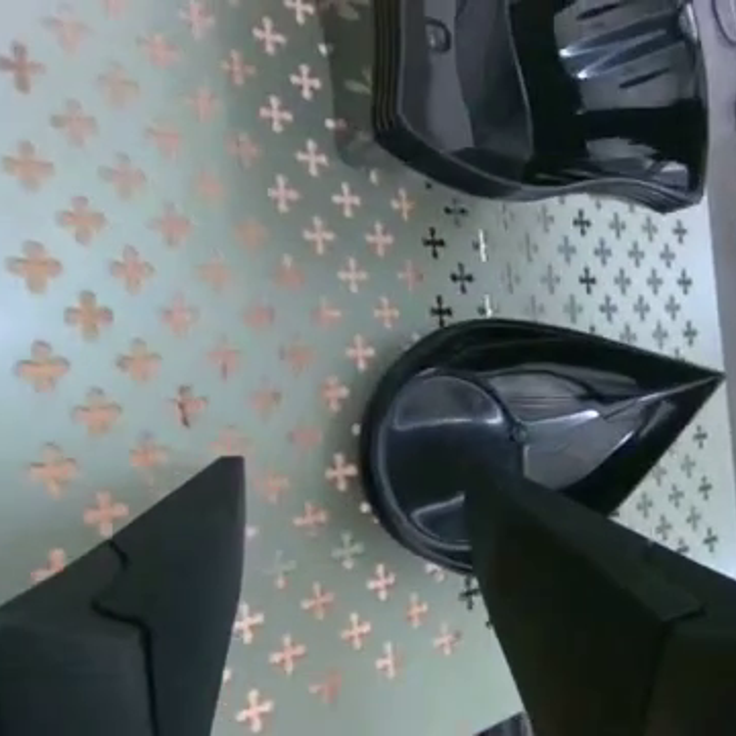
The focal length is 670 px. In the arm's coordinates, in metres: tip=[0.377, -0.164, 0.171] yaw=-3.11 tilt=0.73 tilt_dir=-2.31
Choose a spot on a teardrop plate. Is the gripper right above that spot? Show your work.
Teardrop plate: pixel (518, 442)
Spot straight below the gripper: (292, 484)
Gap right in the picture ≈ 0.046 m
Gap up in the picture ≈ 0.009 m
Picture right, in the arm's axes = (cos(yaw), sin(yaw)) = (cos(-3.11), sin(-3.11)) = (-1.000, -0.032)
Picture up, in the arm's axes = (-sin(yaw), cos(yaw)) = (0.032, -1.000)
Move = gap right × picture right + gap up × picture up = 0.046 × (-1.000, -0.032) + 0.009 × (0.032, -1.000) = (-0.046, -0.010) m
Target = tip + move = (0.377, -0.164) + (-0.046, -0.010) = (0.331, -0.174) m
Length of the move = √((-0.046)² + (-0.010)²) = 0.047 m
Lined up (within 0.02 m)? 0.047 ≥ 0.02, so no
